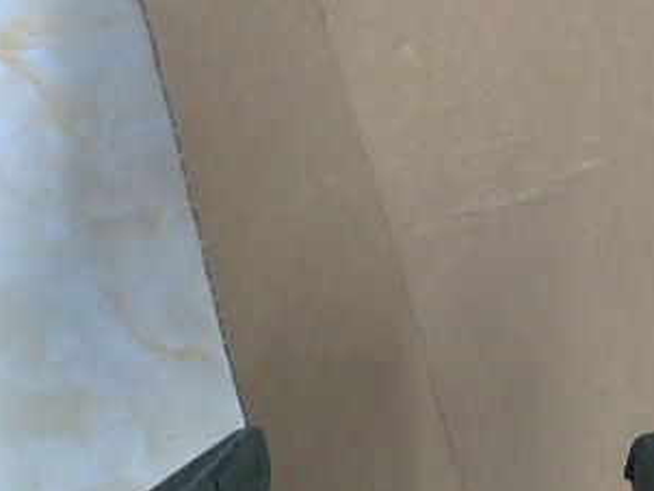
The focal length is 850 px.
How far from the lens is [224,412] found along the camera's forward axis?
0.782 ft

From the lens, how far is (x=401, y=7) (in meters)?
0.23

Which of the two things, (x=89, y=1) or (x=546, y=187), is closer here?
(x=546, y=187)

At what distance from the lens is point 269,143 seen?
0.654ft

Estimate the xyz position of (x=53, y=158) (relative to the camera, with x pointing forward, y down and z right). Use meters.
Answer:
(0.236, -0.022, -0.070)

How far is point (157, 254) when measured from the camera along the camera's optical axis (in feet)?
0.78

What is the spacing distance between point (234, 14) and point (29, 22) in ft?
0.19

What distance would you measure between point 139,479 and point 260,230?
3.53 inches

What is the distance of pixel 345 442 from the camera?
175 mm

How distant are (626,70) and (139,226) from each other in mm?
138

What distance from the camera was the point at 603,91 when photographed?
0.732 ft

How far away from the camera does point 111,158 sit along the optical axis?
23.7cm

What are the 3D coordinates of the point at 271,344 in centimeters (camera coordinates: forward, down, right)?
(17.8, 2.1, -1.1)

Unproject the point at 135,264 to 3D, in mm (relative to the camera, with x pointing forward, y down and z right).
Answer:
(237, 6, -50)

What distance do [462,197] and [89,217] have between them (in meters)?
0.10

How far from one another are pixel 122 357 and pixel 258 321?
0.07 metres

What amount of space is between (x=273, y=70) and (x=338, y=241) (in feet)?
0.15

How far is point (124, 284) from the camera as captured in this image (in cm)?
23.7

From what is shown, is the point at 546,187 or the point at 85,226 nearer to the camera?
the point at 546,187

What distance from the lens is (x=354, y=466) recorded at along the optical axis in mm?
173
